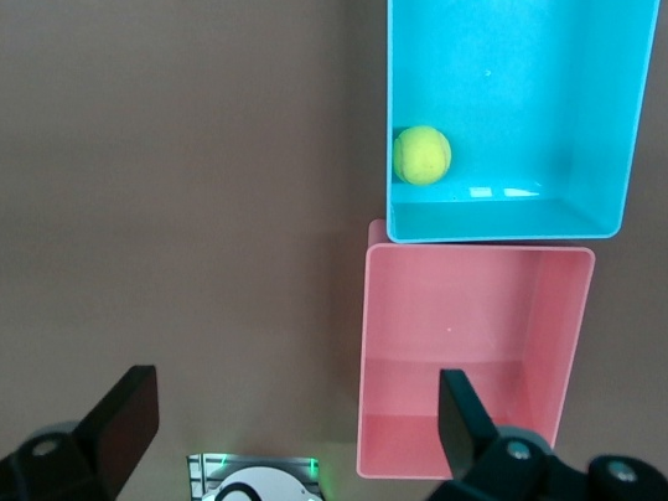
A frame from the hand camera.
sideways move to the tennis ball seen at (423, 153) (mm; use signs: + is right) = 109
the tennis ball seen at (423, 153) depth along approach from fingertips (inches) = 14.0
